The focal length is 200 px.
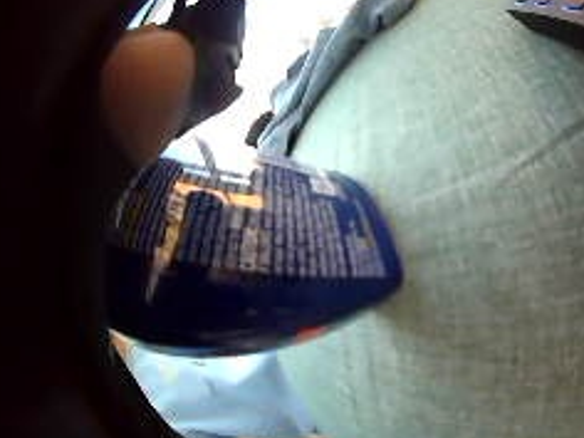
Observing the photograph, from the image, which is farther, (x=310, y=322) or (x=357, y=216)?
(x=357, y=216)

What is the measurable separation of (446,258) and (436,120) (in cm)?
6.1

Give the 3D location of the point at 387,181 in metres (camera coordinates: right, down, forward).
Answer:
(0.046, -0.019, 0.091)

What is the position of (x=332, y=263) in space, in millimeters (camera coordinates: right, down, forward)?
(12, 14, 63)

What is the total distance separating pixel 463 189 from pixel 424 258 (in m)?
0.030

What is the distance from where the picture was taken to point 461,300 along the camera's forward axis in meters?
0.044

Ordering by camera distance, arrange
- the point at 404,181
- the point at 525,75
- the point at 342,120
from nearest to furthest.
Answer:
the point at 525,75 → the point at 404,181 → the point at 342,120

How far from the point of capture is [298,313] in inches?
2.17

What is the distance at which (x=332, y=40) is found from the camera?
17.2 cm

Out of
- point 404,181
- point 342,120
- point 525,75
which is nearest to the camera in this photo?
point 525,75

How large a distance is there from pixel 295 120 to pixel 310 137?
0.204ft

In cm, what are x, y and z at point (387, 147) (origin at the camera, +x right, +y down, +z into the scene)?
(4.9, -4.0, 9.6)

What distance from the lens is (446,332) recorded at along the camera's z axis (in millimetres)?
47

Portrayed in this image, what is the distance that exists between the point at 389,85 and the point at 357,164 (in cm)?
6.1

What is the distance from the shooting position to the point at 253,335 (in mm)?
54

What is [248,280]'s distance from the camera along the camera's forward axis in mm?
52

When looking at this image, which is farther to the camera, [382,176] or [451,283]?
[382,176]

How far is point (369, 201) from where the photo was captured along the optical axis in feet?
0.314

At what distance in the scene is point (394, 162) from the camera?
0.289ft

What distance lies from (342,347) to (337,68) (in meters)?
0.283

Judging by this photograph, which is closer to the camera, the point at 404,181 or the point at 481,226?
the point at 481,226

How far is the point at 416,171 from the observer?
73 millimetres

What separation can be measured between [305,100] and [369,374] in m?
0.291
